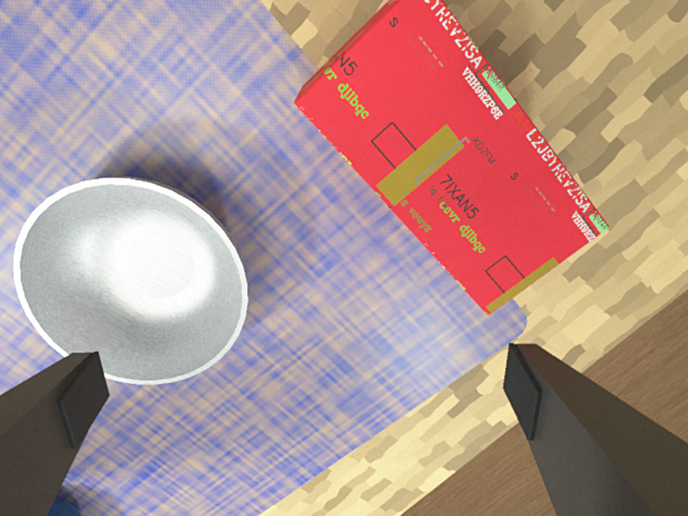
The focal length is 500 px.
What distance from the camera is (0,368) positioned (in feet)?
1.15

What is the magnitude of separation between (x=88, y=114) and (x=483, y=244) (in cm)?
23.1

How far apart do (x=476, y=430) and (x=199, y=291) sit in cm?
23.5

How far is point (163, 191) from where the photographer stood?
259mm

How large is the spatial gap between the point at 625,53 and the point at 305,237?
21.1 centimetres

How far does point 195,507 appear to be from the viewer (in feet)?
1.34

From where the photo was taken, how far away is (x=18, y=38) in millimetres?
267

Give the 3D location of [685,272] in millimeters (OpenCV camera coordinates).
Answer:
(229, 10, 339)

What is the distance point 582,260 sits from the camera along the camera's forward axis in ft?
1.09

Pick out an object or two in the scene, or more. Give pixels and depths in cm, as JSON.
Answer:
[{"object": "bowl", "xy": [132, 278], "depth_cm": 32.1}, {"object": "box", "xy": [449, 151], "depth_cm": 20.6}]

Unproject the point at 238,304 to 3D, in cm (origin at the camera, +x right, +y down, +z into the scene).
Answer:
(-6.5, 2.9, 30.3)

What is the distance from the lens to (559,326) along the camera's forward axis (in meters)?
0.35

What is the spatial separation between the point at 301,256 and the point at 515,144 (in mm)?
160

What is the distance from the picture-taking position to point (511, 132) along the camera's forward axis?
0.20 meters

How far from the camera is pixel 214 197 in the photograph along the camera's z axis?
1.003ft
